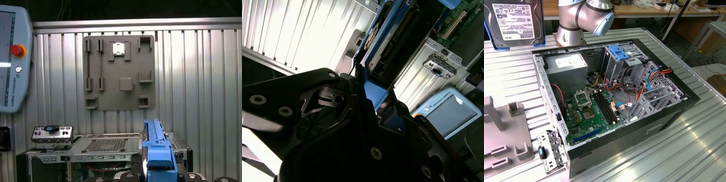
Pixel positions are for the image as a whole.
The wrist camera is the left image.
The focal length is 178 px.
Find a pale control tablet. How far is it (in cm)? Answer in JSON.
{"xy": [13, 61], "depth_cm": 48.5}
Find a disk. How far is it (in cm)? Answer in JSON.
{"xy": [155, 137], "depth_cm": 17.4}
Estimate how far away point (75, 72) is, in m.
0.524
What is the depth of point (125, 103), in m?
0.521
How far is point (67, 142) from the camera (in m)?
0.402
